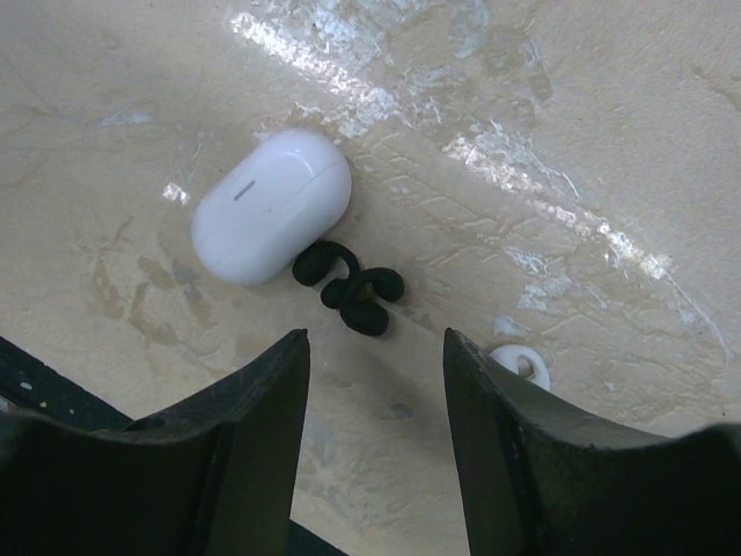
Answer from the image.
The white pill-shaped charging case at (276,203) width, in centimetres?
approximately 3.7 centimetres
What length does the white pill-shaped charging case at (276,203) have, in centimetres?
approximately 6.5 centimetres
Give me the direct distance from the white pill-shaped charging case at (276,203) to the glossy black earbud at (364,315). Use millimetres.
approximately 53 millimetres
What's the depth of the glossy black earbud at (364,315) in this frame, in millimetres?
approximately 175 millimetres
